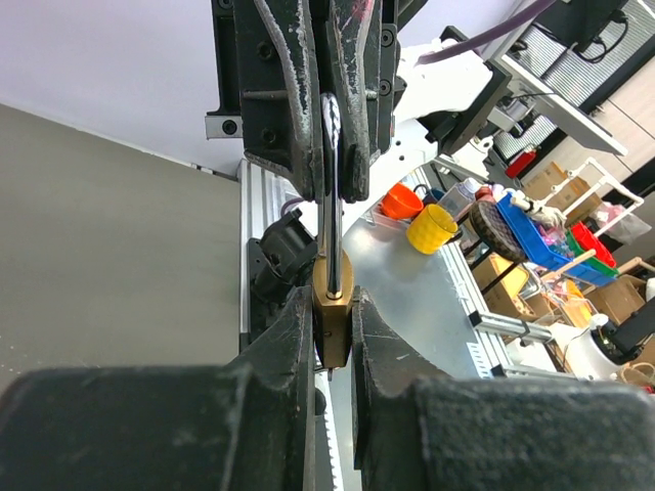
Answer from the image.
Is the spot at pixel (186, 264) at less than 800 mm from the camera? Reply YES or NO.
YES
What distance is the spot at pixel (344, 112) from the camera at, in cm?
9.7 cm
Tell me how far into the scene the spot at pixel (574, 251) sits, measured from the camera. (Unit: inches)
99.0 in
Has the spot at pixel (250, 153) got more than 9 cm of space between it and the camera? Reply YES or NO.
YES
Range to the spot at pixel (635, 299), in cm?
275.0 cm
